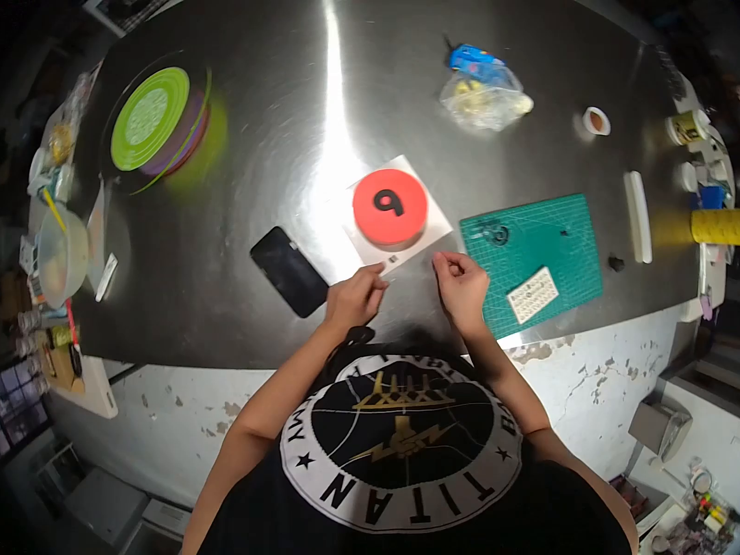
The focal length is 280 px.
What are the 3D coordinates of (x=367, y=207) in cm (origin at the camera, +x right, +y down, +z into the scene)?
(-0.4, -9.8, 39.2)

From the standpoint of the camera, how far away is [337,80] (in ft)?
5.38

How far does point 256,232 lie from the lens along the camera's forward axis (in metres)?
0.45

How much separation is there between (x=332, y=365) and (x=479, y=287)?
236 millimetres

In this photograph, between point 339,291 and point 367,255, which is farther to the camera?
point 367,255

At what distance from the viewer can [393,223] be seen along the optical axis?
1.301 feet

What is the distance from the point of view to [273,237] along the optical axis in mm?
446

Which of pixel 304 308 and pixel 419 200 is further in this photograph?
pixel 304 308

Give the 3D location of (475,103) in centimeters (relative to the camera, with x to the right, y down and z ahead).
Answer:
(17.9, -31.2, 41.0)

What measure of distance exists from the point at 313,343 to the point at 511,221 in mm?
388

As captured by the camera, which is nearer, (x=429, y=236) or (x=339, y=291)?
(x=339, y=291)

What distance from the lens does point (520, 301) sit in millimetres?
455

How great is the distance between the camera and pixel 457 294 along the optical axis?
0.38 m

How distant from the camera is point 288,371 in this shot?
370 millimetres

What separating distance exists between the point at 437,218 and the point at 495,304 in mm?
182

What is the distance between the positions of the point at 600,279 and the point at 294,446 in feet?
2.05

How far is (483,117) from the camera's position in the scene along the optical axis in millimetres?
409

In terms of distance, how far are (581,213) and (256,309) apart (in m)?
0.64

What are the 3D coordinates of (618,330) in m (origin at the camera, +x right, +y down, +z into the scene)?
(1.618, 0.343, 1.304)

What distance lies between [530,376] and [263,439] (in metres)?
1.51

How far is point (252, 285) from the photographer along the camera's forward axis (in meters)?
0.45
